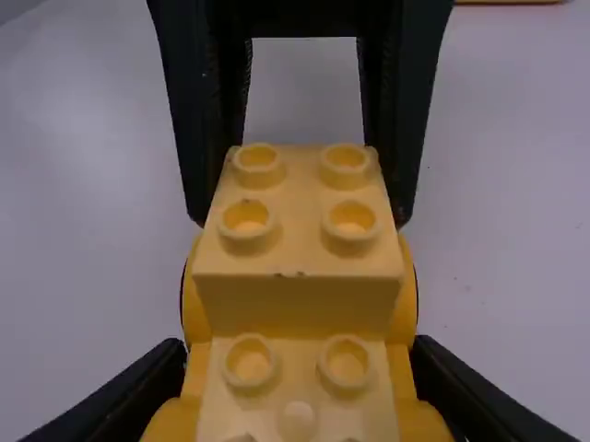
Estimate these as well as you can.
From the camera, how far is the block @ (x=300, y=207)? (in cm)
Approximately 6.7 cm.

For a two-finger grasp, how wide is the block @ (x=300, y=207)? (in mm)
I'd put it at 34 mm.

